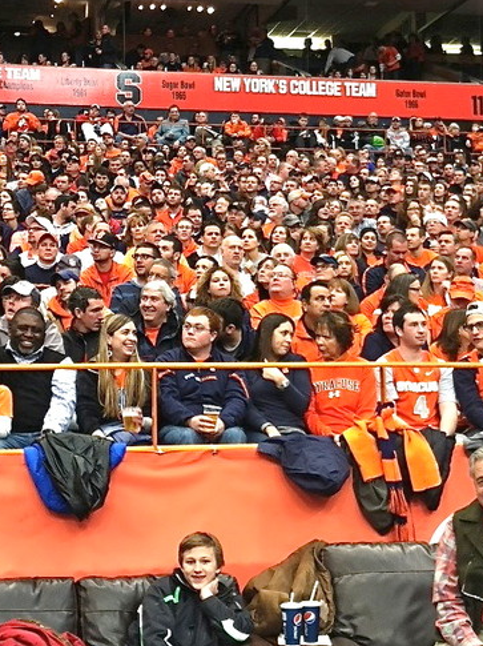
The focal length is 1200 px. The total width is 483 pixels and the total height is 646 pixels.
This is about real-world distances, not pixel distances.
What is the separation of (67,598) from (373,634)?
1411 millimetres

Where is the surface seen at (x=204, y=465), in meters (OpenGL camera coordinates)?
(-0.19, -0.72, -6.15)

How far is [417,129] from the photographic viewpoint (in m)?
21.5

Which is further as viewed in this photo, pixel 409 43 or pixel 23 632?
pixel 409 43

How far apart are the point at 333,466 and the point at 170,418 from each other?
0.89 meters

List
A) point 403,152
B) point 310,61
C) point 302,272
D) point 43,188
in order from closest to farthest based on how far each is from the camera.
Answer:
point 302,272 < point 43,188 < point 403,152 < point 310,61

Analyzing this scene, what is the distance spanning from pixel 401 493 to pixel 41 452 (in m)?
1.86

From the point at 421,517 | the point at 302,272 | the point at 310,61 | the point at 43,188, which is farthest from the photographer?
the point at 310,61

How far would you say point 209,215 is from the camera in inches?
478

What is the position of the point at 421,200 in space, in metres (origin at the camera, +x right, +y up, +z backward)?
(2.14, 1.47, -14.39)

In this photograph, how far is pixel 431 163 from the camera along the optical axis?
18.7 meters

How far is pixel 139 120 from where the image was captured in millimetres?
20064

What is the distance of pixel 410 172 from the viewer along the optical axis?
17.6m

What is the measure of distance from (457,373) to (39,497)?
234 centimetres

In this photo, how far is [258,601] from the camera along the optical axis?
18.2 ft

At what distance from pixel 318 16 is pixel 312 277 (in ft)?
69.5

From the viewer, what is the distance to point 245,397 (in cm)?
642

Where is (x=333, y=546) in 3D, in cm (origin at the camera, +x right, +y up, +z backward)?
(44, -107, -585)

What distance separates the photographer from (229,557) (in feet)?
20.0

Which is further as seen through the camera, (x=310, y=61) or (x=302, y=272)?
(x=310, y=61)

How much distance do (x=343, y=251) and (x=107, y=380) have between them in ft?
13.7

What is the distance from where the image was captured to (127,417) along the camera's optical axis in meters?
6.27

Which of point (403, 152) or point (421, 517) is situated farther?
point (403, 152)
